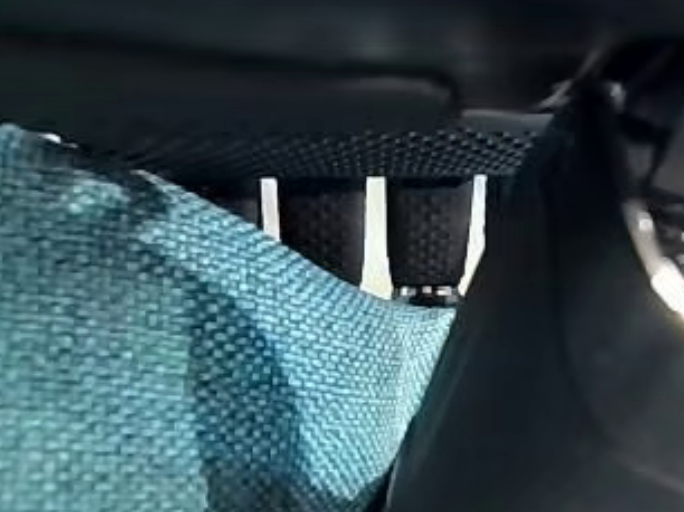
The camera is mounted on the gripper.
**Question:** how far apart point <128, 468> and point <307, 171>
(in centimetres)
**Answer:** 4.0 cm.

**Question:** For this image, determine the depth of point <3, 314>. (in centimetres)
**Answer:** 7.9 cm.

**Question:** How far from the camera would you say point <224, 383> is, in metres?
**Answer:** 0.082 m.

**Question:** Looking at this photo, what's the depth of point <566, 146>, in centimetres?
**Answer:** 6.4 cm.

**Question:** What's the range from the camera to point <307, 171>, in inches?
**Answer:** 3.4 in.

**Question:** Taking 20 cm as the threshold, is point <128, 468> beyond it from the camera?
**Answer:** No.

